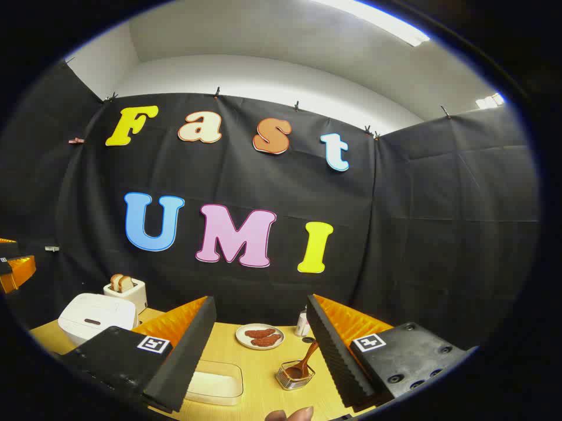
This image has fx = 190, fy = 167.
**Question:** Does the gap between the lens and the spot at <335, 256> exceed 49 cm?
**Answer:** Yes

**Question:** What distance is the spot at <384, 95> from the camera at? Round it.
**Answer:** 143 cm

**Question:** Not the pixel distance, the real one: how far is the spot at <335, 256> from the spot at <103, 256>? Round it.
**Answer:** 124 cm

**Question:** What's the additional depth of the spot at <316, 133> compared with the spot at <103, 256>? Round it.
**Answer:** 43 cm

**Question:** Compute the depth of the spot at <317, 107> in camera coordinates. Round it.
**Answer:** 114 cm

**Question:** Say the depth of the spot at <287, 79>. Round it.
**Answer:** 117 cm

